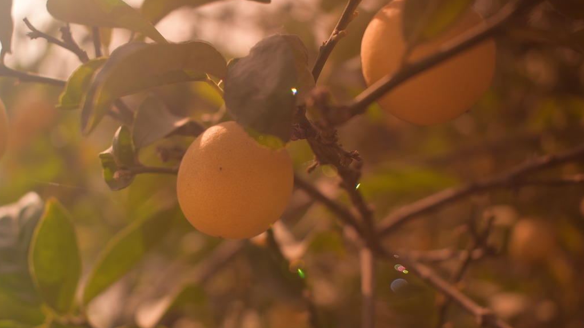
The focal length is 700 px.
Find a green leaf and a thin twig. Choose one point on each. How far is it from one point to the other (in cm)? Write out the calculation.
Green leaf: pixel (147, 73), depth ≈ 30.2 cm
Thin twig: pixel (58, 41), depth ≈ 38.8 cm
Offset across the image ≈ 6.8 cm
Depth offset = 38.8 − 30.2 = 8.6 cm
Distance = √(offset across the image² + depth offset²) = √(6.8² + 8.6²) = 11.0 cm
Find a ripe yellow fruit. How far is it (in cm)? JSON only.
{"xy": [434, 81], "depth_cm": 33.1}
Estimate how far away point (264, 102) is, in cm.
27.5
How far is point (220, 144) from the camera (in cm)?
32.5
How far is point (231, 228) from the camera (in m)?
0.33
